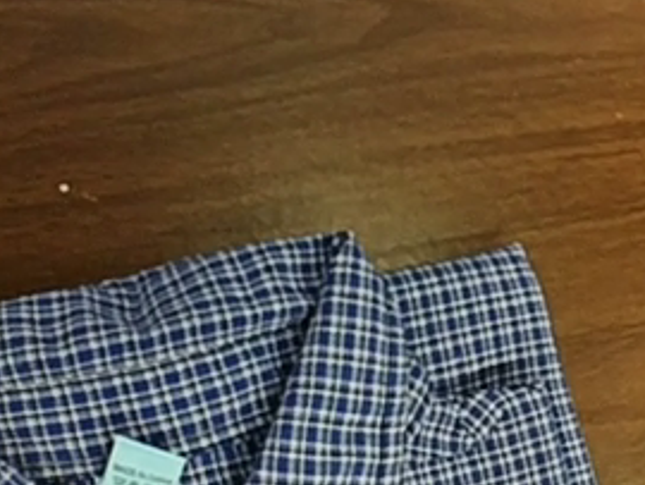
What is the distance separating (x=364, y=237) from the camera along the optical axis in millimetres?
278

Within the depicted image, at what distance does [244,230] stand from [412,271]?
0.187ft

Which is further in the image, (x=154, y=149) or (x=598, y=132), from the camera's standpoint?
(x=598, y=132)

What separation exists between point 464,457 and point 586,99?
15.7cm

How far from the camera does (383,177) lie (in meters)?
0.284

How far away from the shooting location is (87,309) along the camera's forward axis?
0.224 meters

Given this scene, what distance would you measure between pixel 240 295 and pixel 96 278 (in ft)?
0.175

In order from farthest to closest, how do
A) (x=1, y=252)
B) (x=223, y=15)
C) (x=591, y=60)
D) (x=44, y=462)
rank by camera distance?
(x=591, y=60)
(x=223, y=15)
(x=1, y=252)
(x=44, y=462)

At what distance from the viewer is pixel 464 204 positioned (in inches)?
11.37

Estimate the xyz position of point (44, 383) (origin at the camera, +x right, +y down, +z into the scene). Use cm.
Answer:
(-7.7, 3.9, 21.2)

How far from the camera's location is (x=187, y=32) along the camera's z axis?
279 mm

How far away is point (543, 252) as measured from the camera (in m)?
0.292

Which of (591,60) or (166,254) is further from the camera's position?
(591,60)

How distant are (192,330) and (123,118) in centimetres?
8.5

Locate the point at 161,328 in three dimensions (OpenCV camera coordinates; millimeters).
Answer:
(-45, 24, 220)

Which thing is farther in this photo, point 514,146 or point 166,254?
point 514,146

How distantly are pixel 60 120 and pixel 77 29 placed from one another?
1.35 inches

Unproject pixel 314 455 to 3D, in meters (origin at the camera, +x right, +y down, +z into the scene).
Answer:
(-0.003, 0.059, 0.218)

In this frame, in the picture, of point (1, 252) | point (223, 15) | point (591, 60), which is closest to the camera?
point (1, 252)

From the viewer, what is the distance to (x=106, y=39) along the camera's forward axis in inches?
10.70

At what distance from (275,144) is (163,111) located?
4.1cm

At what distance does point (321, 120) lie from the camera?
0.283 m

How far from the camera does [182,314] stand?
22.3 cm
